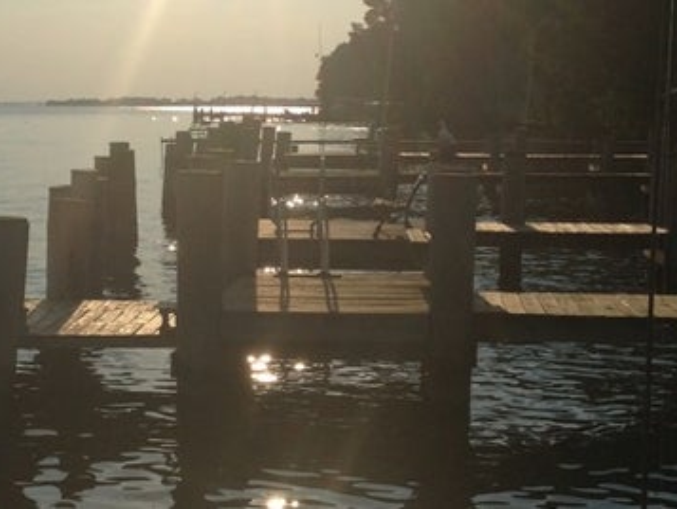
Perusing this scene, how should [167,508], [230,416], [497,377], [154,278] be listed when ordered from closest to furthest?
[167,508]
[230,416]
[497,377]
[154,278]

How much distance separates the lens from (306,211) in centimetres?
3208

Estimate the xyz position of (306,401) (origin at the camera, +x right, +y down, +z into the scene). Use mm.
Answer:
(-304, 1386, 15577)

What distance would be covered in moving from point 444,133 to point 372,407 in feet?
48.1

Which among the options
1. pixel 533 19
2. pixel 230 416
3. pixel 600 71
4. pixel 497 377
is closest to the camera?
pixel 230 416

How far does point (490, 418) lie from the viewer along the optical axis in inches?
591

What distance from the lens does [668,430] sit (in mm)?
14682

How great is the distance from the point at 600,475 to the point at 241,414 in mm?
3183

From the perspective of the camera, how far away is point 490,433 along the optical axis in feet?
47.1

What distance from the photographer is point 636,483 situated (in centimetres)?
1282

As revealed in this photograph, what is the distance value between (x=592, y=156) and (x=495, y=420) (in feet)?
76.6

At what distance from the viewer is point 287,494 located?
12240 millimetres

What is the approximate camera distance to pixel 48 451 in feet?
44.3

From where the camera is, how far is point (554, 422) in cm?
1489

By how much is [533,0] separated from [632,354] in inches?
1294

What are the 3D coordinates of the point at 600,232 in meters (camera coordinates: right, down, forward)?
(3.24, -0.27, 20.73)

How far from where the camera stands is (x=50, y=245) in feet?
52.0

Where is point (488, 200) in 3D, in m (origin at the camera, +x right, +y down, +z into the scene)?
(4.11, -1.49, 45.73)

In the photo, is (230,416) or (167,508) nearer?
(167,508)

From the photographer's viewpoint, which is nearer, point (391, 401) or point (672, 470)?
point (672, 470)

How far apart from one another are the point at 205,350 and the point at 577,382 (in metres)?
5.14

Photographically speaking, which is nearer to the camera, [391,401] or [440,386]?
[440,386]

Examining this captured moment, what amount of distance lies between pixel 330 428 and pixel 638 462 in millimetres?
2667
